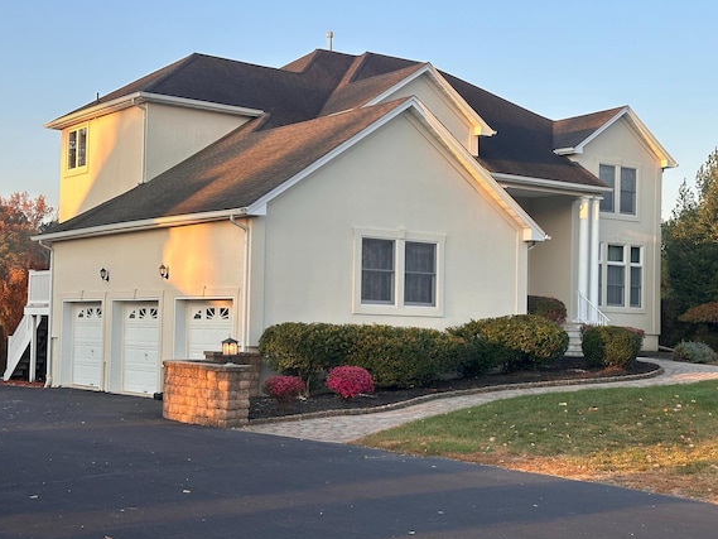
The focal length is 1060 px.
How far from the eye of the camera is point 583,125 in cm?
3272

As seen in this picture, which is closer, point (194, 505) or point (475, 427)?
point (194, 505)

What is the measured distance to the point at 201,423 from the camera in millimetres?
16407

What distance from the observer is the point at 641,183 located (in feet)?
110

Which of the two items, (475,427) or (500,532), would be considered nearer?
(500,532)

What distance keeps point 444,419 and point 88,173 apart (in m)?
16.3

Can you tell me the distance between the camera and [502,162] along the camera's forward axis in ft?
96.0

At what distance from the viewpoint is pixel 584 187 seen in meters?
29.9

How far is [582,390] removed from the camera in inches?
777

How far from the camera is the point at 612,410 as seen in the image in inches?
663

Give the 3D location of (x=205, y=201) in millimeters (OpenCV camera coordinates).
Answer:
(-3204, -1418, 22022)

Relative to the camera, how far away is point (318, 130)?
77.0 feet

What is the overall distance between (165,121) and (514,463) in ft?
56.6

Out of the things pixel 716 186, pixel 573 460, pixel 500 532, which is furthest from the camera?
pixel 716 186

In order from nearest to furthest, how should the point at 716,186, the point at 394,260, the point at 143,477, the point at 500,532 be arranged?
the point at 500,532, the point at 143,477, the point at 394,260, the point at 716,186

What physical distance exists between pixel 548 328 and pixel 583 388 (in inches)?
86.0

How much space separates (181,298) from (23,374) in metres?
10.3

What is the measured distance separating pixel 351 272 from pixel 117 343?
620cm

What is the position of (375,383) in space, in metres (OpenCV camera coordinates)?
(0.32, 2.20, 20.46)

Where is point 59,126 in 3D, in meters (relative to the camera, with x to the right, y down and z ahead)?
(-8.75, -4.17, 30.97)

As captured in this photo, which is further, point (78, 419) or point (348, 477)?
point (78, 419)

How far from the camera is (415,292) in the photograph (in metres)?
23.1

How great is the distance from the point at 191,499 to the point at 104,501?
31.0 inches
